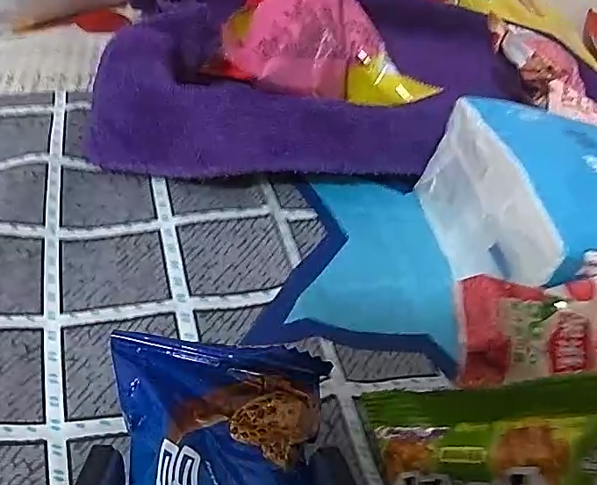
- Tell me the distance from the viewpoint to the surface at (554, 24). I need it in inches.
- 17.9 inches
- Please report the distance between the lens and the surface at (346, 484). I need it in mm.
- 94 millimetres
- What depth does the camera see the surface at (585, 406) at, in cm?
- 9.6 centimetres
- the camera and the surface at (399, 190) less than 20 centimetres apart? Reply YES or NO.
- NO
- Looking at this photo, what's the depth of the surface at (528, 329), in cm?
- 14.4 centimetres
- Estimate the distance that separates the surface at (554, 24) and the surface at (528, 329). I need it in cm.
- 43.5 centimetres
